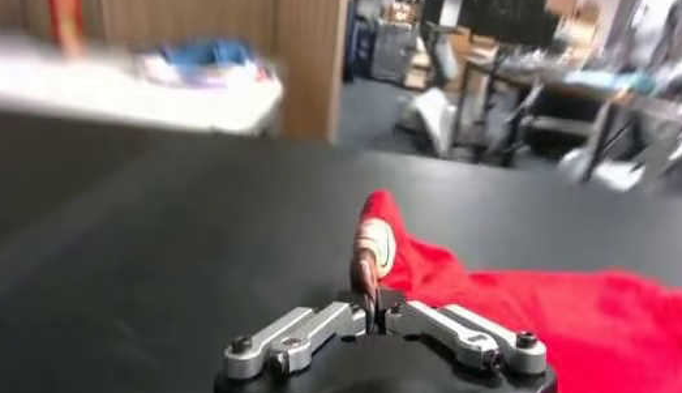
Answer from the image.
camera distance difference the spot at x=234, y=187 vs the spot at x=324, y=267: 10.9 centimetres.
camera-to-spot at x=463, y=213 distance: 45.4 centimetres.
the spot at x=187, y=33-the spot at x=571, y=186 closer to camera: The spot at x=571, y=186.
